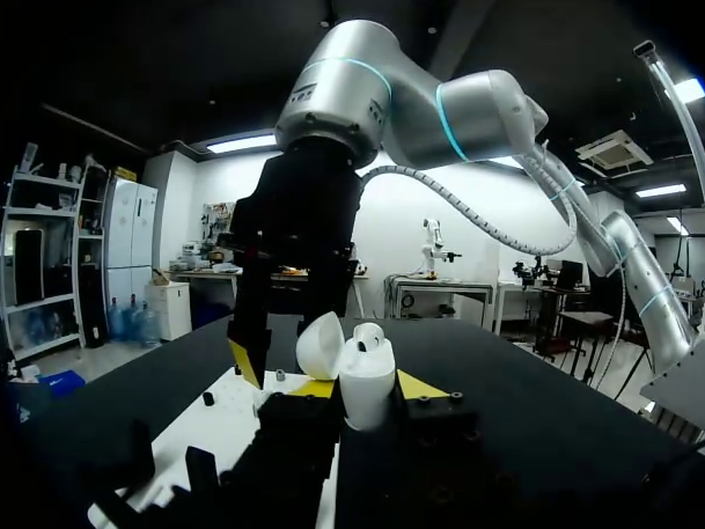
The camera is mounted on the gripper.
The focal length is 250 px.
- dist the earbud case located at (x=366, y=390) to pixel (x=230, y=158): 408cm
- camera distance difference pixel (x=445, y=314) vs the earbud case located at (x=366, y=390): 275cm
- pixel (x=204, y=337) depth estimate: 42cm
